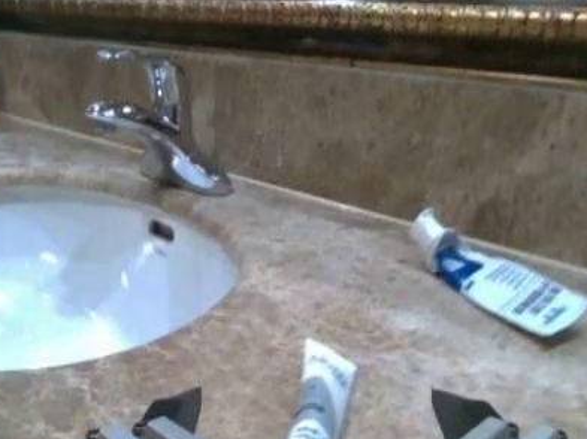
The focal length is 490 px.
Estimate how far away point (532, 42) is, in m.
0.445
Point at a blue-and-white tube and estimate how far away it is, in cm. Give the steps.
Pixel: (498, 285)
Edges: (412, 235), (573, 324)
Size in the image = √((573 - 412)² + (324 - 235)²) = 184 px
Physical size ≈ 14.3 cm
Distance = focal length · physical size / size in the image = 490 · 14.3 / 184 = 38.1 cm
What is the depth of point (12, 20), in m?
0.907
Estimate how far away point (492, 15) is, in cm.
45.4
